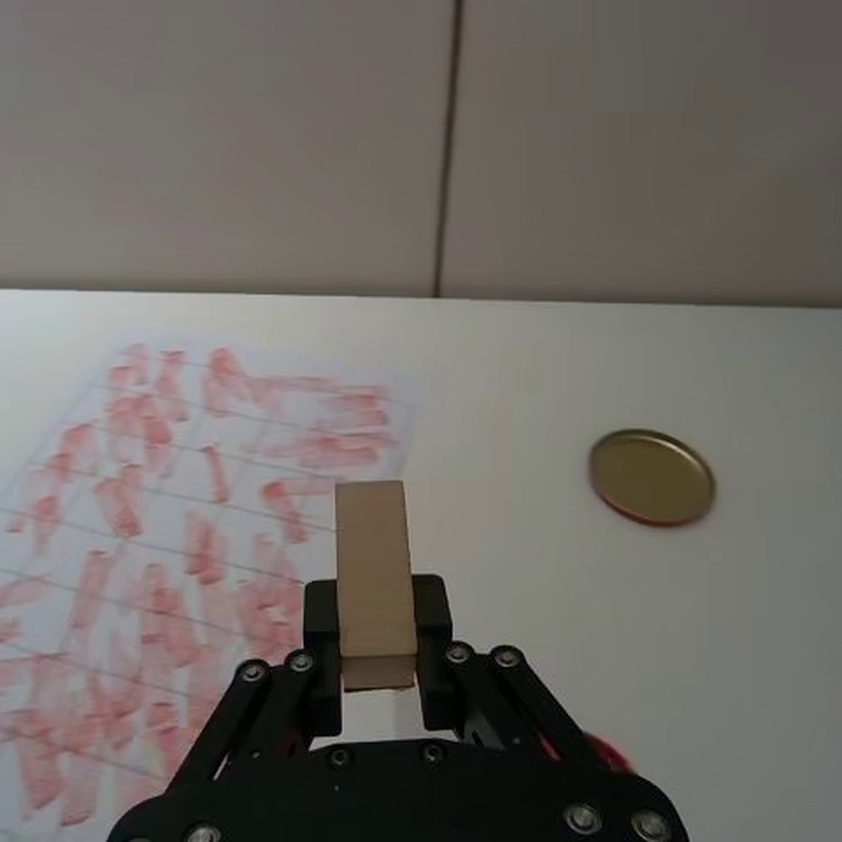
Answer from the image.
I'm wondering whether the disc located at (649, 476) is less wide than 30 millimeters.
nope
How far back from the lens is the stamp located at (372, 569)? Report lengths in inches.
6.6 inches
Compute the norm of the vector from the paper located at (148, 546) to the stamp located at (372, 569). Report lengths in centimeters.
21.3 centimeters
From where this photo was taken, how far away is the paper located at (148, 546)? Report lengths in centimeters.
34.7 centimeters
